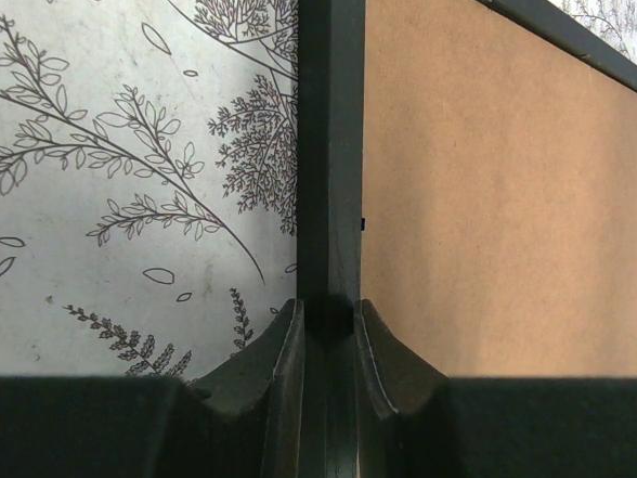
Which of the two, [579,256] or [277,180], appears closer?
[277,180]

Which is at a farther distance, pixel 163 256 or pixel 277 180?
pixel 277 180

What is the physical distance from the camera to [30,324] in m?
0.104

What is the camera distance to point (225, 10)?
5.09 inches

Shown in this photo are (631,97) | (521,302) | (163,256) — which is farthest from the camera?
(631,97)

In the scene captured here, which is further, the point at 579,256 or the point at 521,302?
the point at 579,256

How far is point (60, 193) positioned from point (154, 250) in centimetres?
2.6

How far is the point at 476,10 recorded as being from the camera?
7.94 inches

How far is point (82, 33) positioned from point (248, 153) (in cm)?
5.0

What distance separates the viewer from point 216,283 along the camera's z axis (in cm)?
13.4

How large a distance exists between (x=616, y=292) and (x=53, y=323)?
15.44 inches

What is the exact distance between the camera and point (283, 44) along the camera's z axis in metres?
0.143

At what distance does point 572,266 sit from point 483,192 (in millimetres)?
123

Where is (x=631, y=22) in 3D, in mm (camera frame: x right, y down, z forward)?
(248, -172, 358)

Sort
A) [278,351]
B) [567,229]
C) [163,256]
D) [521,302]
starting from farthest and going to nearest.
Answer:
[567,229]
[521,302]
[163,256]
[278,351]

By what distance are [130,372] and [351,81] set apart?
0.107 m

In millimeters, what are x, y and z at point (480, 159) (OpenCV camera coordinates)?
(75, -37, 213)

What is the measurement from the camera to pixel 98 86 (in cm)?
11.0

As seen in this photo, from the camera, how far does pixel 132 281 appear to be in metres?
0.118

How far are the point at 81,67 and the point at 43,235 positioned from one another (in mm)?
39

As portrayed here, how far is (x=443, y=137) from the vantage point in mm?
193

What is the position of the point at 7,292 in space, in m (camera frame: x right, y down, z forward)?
(-0.066, 0.011, 0.101)

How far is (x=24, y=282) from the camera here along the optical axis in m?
0.103
